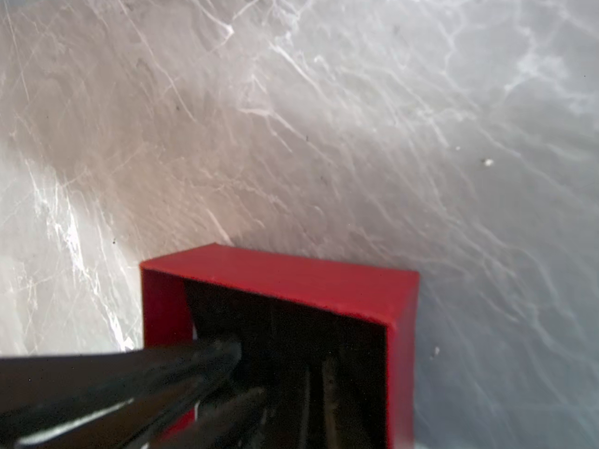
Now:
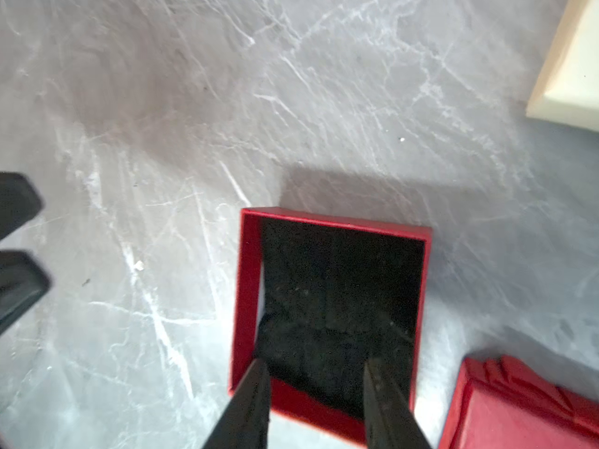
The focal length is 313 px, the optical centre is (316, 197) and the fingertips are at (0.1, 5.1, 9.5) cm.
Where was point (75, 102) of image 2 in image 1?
[44, 141]
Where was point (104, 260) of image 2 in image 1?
[94, 333]
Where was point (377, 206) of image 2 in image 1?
[451, 278]
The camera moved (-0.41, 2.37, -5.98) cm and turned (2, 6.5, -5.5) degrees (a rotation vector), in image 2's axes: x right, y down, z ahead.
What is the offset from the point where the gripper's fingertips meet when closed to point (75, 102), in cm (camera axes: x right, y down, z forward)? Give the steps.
In image 1: (44, 141)
Lens distortion: small
Without the rotation = (44, 141) rotated by (-2, -6.5, 5.5) degrees = (-16, 116)
Shift in x = -16 − 75 = -91 px
Pixels from centre = -16 − 316 = -332 px
Depth = (focal length × move right − pixels from centre × move ahead) / shift = (313 × (-0.41) − (-332) × (-5.98)) / (-91) = (-128.33 − 1985.36) / (-91) = -2113.69 / (-91) = 23.2 cm
Right of the camera ≈ -17.8 cm
Down from the camera ≈ -6.6 cm
From the fingertips = (right, down, depth) − fingertips = (-17.8, -6.6, 23.2) − (0.1, 5.1, 9.5) = (-17.9, -11.7, 13.7) cm
Would the fingertips close on that exact spot? no
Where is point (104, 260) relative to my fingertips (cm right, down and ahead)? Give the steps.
In image 1: (94, 333)
Lens distortion: small
Without the rotation = (94, 333) rotated by (-2, -6.5, 5.5) degrees = (17, 334)
Shift in x = 17 − 104 = -87 px
Pixels from centre = 17 − 316 = -299 px
Depth = (focal length × move right − pixels from centre × move ahead) / shift = (313 × (-0.41) − (-299) × (-5.98)) / (-87) = (-128.33 − 1788.02) / (-87) = -1916.35 / (-87) = 22.0 cm
Right of the camera ≈ -14.8 cm
Down from the camera ≈ 4.1 cm
From the fingertips = (right, down, depth) − fingertips = (-14.8, 4.1, 22.0) − (0.1, 5.1, 9.5) = (-14.9, -1.0, 12.5) cm
Would the fingertips close on that exact spot? no
